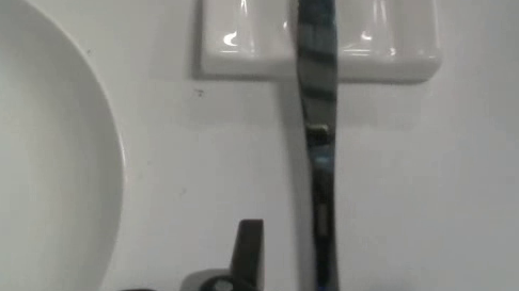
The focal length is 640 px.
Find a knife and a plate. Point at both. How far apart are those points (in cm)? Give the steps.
Knife: pixel (316, 29), depth: about 26.2 cm
Plate: pixel (33, 155), depth: about 25.5 cm
Difference in the image plane: about 12.3 cm
Depth difference = 26.2 - 25.5 = 0.7 cm
Straight-line distance = sqrt(difference in the image plane^2 + depth difference^2) = sqrt(12.3^2 + 0.7^2) = 12.3 cm
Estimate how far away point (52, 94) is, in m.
0.258
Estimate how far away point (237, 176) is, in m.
0.266
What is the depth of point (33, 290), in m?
0.244
